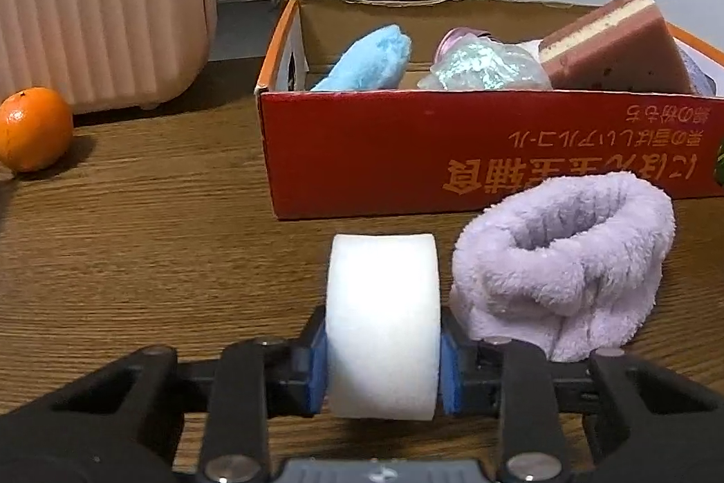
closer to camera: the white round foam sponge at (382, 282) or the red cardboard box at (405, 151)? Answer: white round foam sponge
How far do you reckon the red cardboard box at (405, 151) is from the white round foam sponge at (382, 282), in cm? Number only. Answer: 11.6
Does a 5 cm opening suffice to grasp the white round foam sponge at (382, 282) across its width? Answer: Yes.
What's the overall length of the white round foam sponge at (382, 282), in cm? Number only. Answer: 5.1
